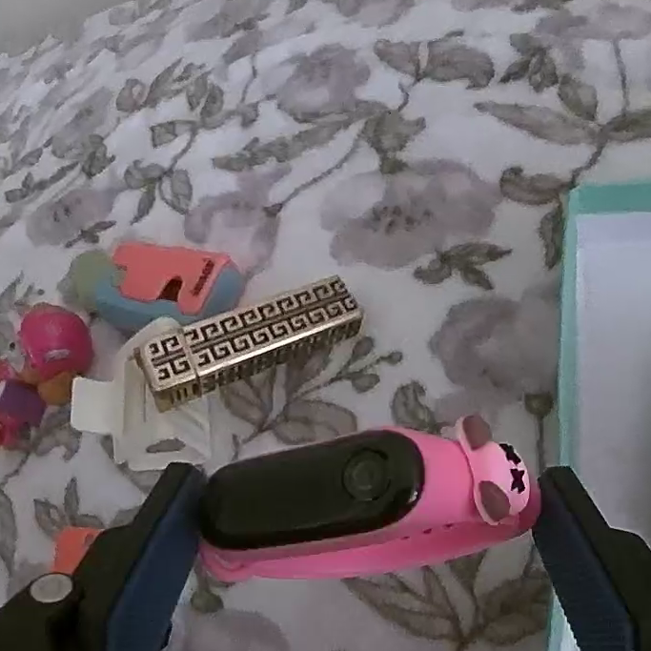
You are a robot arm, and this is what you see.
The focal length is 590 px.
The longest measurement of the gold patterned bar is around 7.9 cm.
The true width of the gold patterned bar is 2.3 cm.
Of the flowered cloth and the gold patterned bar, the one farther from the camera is the flowered cloth.
